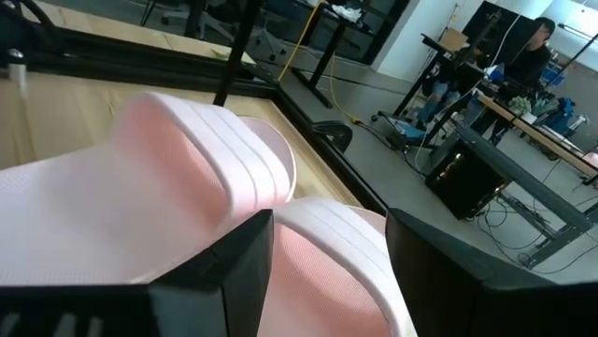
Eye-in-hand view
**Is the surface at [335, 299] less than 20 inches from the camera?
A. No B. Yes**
B

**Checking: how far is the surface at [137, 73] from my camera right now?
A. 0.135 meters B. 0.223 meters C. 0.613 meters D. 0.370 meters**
D

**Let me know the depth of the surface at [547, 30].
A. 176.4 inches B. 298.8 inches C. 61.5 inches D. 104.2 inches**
D

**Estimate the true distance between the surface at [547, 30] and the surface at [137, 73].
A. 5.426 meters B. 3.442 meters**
B

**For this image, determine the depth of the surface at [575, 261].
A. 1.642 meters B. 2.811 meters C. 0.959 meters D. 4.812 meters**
B

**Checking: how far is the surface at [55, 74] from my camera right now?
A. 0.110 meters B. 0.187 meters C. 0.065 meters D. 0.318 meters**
D

